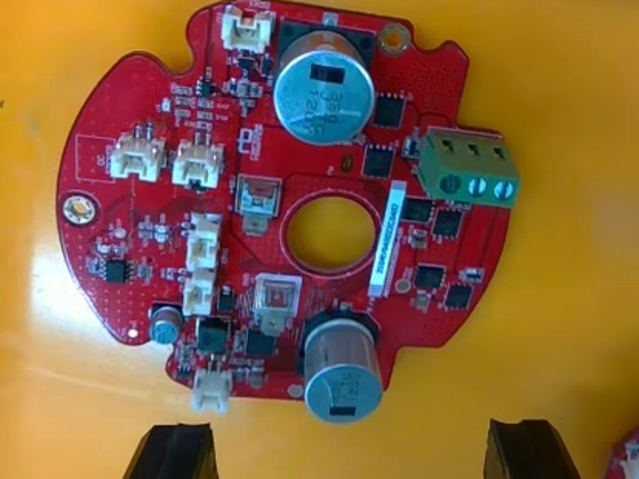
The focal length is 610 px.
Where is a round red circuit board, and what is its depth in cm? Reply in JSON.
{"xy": [284, 217], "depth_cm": 12.4}
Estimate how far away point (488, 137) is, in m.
0.12
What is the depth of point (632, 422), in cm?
14.9
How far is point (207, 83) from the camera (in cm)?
11.2
